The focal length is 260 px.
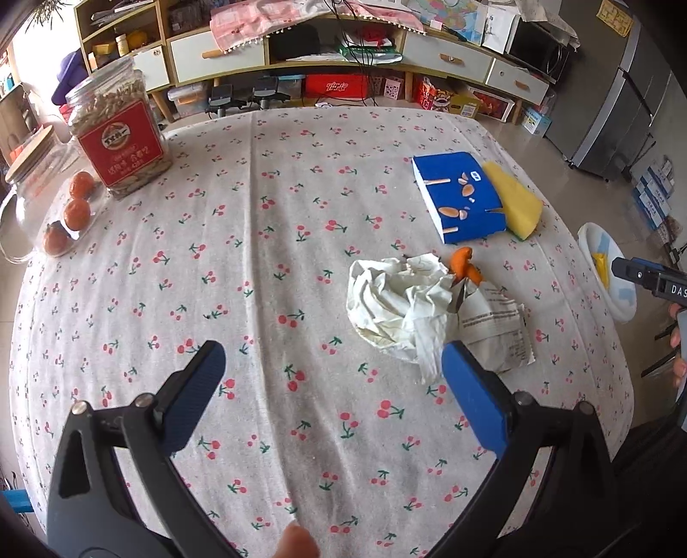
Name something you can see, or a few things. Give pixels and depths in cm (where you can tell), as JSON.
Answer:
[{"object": "glass jar", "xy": [33, 188]}, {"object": "crumpled white tissue", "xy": [399, 299], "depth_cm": 14.4}, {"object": "blue box", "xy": [457, 195], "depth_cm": 22.0}, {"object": "printed wrapper", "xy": [497, 329], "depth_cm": 14.9}, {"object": "yellow sponge", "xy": [516, 197], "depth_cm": 22.3}, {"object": "seed jar", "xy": [118, 132]}]

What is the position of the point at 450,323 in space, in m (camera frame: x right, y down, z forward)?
(0.064, 0.029, 0.132)

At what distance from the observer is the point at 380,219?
23.1 cm

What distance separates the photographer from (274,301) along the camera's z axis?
183 millimetres

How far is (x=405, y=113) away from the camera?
0.338 meters

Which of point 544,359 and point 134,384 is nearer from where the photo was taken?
point 134,384

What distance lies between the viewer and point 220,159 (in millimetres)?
257

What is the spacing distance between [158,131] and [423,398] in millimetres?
351

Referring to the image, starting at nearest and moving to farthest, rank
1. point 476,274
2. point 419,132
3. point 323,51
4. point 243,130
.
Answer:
1. point 476,274
2. point 243,130
3. point 419,132
4. point 323,51

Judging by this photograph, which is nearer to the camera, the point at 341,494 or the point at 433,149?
the point at 341,494

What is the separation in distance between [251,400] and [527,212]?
295 mm

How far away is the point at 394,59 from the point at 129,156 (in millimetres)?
1038

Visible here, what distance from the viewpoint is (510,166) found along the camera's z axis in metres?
0.315

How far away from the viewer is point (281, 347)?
0.167m

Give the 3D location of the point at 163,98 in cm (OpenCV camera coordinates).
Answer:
(-72.1, -73.3, 77.3)

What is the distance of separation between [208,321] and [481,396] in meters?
0.169

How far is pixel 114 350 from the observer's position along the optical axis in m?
0.149

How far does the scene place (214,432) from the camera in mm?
132
